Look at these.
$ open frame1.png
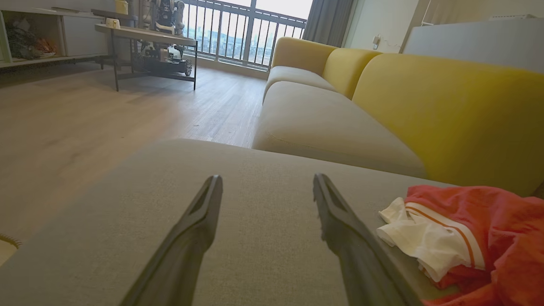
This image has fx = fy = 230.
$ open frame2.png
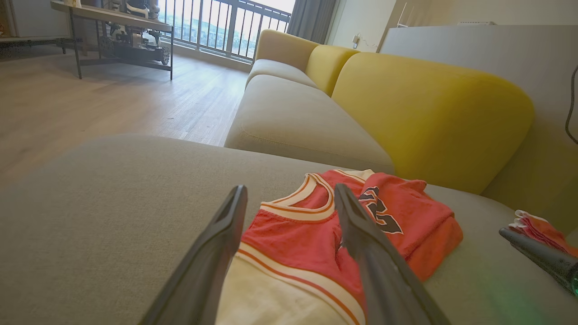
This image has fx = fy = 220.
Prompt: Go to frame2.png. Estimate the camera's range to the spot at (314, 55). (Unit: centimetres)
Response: about 241 cm

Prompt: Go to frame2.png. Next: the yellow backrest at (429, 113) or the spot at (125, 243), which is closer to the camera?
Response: the spot at (125, 243)

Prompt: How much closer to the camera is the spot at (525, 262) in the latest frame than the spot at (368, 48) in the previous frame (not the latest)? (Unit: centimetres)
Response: 211 cm

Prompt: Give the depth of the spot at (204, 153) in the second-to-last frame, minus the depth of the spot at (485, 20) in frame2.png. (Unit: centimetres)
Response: -71 cm

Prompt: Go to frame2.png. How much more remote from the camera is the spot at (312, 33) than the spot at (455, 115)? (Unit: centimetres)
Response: about 269 cm

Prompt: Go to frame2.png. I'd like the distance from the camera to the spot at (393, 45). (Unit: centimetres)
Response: about 157 cm

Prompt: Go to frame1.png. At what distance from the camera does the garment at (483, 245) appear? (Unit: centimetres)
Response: about 25 cm

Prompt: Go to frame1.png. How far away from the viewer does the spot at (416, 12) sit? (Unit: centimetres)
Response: about 171 cm

